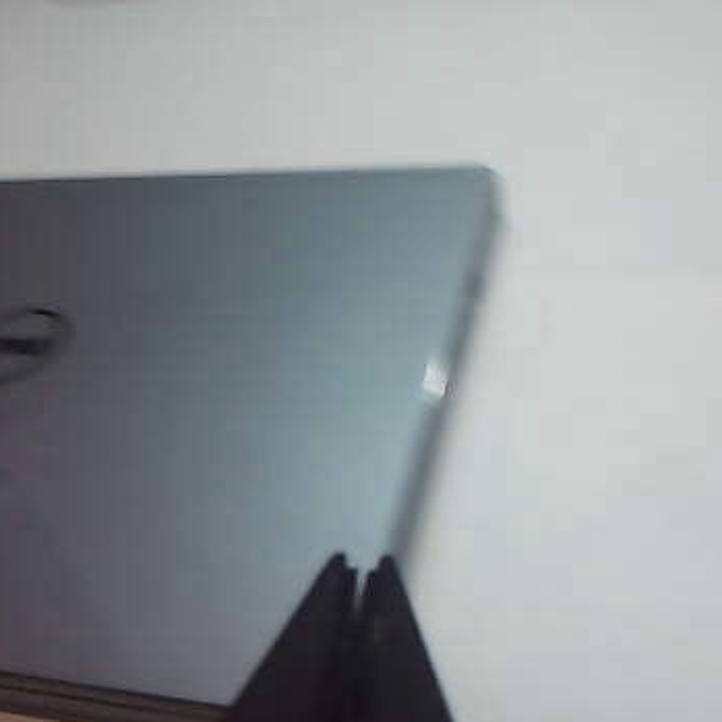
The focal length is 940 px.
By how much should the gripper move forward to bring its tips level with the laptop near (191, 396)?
Roughly 16.5 cm.
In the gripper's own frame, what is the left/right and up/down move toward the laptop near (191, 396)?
Move 7.8 cm left and 12.2 cm down.
